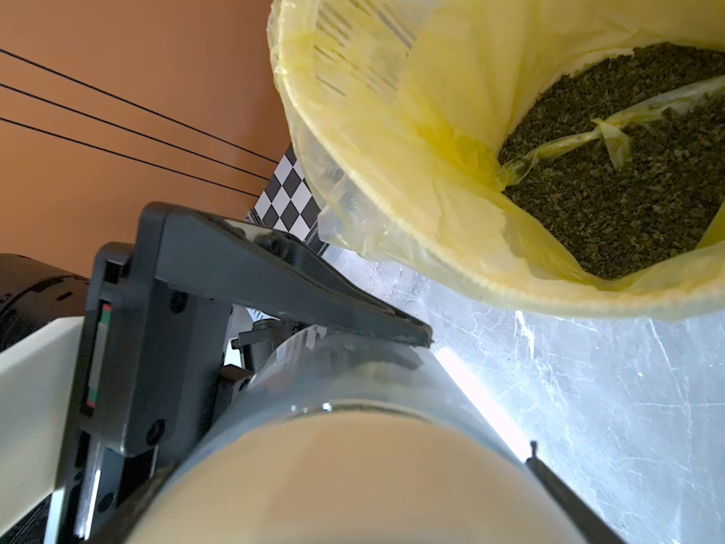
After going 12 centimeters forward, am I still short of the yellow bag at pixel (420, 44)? yes
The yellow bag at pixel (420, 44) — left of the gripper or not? no
